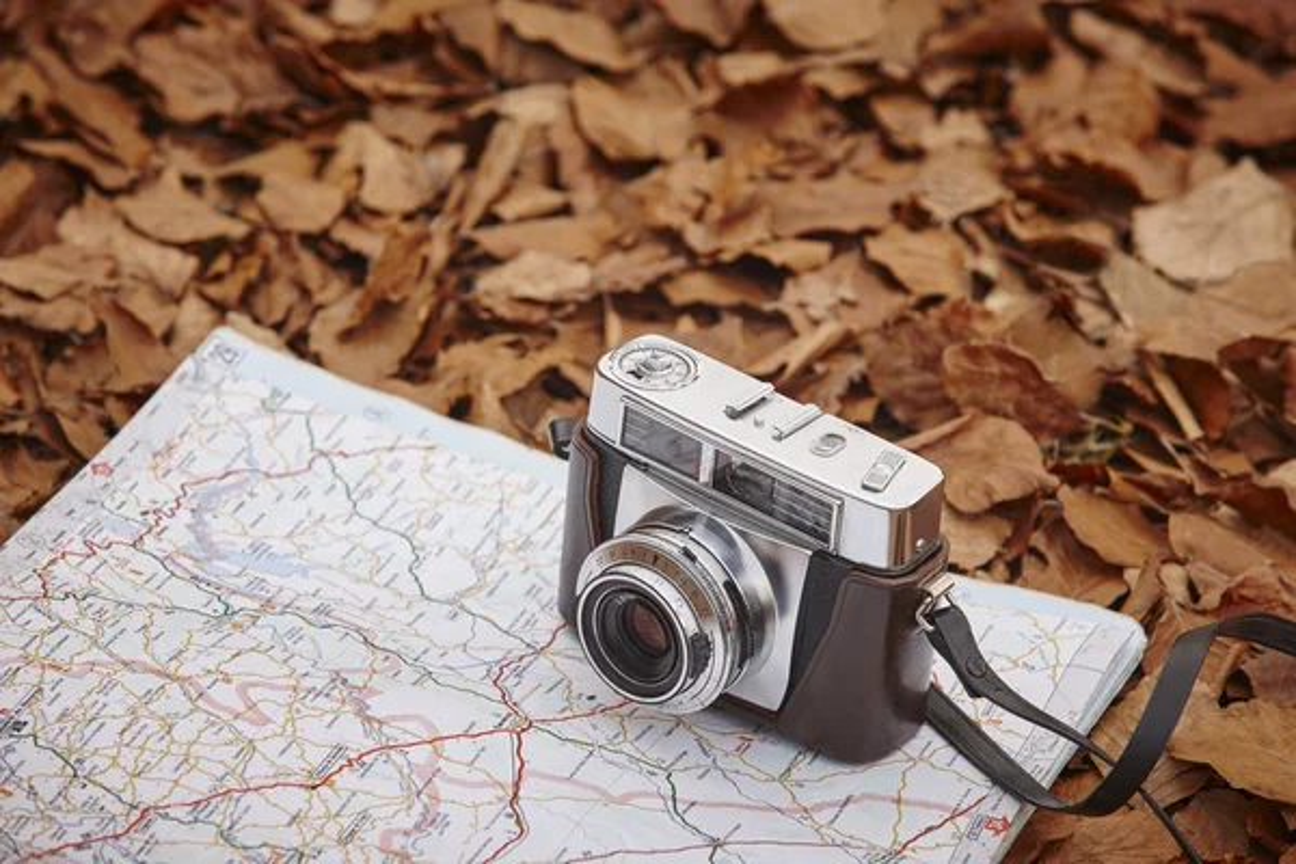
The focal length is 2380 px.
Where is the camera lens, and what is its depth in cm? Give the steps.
Location: (672, 610)
Edges: (644, 700), (703, 515)
Size in the image = sqrt((703 - 644)**2 + (700 - 515)**2) = 194 px
Actual size ~ 5.8 cm
Distance = focal length * actual size / size in the image = 2380 * 5.8 / 194 = 71.2 cm
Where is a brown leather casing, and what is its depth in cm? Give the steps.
Location: (830, 636)
Edges: (571, 489), (925, 705)
Size in the image = sqrt((925 - 571)**2 + (705 - 489)**2) = 415 px
Actual size ~ 12.5 cm
Distance = focal length * actual size / size in the image = 2380 * 12.5 / 415 = 71.7 cm
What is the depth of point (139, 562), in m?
0.78
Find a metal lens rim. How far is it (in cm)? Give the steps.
Location: (685, 605)
Edges: (623, 534), (726, 687)
Size in the image = sqrt((726 - 623)**2 + (687 - 534)**2) = 184 px
Actual size ~ 5.5 cm
Distance = focal length * actual size / size in the image = 2380 * 5.5 / 184 = 71.1 cm
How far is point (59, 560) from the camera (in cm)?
78.0
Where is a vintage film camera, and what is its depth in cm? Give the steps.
Location: (748, 554)
Edges: (592, 411), (925, 713)
Size in the image = sqrt((925 - 592)**2 + (713 - 411)**2) = 450 px
Actual size ~ 13.4 cm
Distance = focal length * actual size / size in the image = 2380 * 13.4 / 450 = 70.9 cm
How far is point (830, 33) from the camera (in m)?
1.08
